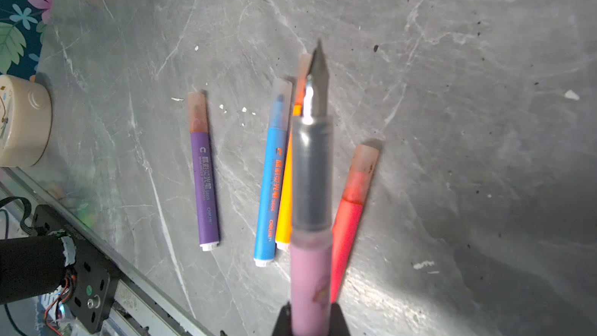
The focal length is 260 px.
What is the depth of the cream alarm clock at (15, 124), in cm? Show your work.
Physical size ~ 12.1 cm
Endpoints: (12, 166), (19, 78)
Size in pixels = sqrt((19 - 12)**2 + (166 - 78)**2) = 88 px
Distance = focal length * physical size / size in pixels = 260 * 12.1 / 88 = 35.8 cm
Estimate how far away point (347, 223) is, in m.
0.165
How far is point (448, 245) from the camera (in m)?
0.150
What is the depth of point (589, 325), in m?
0.123
